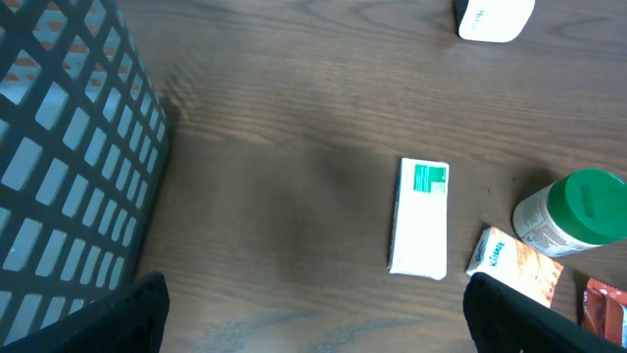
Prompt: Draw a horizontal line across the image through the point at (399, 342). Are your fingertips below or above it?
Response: Above.

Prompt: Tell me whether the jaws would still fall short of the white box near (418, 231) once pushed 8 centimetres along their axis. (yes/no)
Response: Yes.

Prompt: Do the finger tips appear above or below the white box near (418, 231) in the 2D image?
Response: Below.

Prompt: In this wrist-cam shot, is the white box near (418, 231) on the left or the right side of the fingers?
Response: right

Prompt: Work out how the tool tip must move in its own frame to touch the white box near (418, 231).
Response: Right by 10.3 centimetres, down by 11.5 centimetres, forward by 18.9 centimetres.

